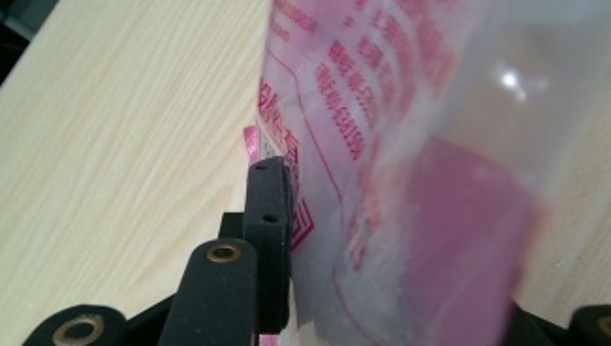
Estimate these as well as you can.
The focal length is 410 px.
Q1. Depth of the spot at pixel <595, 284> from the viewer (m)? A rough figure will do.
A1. Approx. 0.12 m

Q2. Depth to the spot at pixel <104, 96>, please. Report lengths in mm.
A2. Approx. 288 mm

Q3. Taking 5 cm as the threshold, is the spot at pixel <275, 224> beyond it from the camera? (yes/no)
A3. Yes

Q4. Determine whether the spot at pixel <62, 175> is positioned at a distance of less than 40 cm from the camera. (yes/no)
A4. Yes

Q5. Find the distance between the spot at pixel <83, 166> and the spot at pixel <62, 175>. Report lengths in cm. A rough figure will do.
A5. Approx. 2 cm

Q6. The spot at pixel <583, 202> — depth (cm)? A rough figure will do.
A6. Approx. 12 cm

